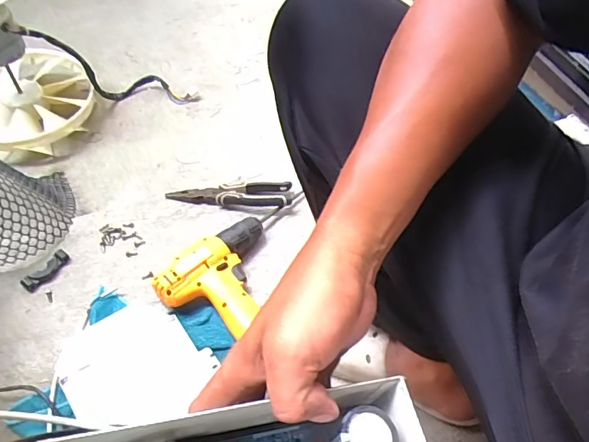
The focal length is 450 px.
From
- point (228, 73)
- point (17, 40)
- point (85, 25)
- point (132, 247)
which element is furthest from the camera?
point (85, 25)

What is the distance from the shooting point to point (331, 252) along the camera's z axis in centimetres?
26.3

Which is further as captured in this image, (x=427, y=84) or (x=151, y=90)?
(x=151, y=90)

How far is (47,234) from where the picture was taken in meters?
0.68

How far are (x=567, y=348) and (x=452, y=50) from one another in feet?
0.64

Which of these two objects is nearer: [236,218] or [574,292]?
[574,292]

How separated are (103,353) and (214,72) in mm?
710

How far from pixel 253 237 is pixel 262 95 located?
18.58 inches

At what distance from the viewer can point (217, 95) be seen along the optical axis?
1028 millimetres

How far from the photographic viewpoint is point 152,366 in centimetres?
58.4

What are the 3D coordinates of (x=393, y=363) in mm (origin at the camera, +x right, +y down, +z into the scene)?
(121, 174, 553)

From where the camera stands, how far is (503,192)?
356mm

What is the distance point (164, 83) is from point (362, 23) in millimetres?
727

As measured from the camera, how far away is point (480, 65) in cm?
30.1

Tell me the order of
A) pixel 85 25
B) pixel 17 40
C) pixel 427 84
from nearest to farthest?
pixel 427 84, pixel 17 40, pixel 85 25

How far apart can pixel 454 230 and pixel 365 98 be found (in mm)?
148

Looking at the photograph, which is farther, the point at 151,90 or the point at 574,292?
the point at 151,90

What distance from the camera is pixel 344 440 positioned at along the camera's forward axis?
9.96 inches

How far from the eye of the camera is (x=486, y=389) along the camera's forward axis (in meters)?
0.32

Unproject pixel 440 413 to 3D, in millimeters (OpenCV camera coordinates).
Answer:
(179, 235, 556)

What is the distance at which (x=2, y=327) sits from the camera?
24.69 inches

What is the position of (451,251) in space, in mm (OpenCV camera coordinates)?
(121, 23, 352)

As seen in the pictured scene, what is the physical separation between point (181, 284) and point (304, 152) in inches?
12.14
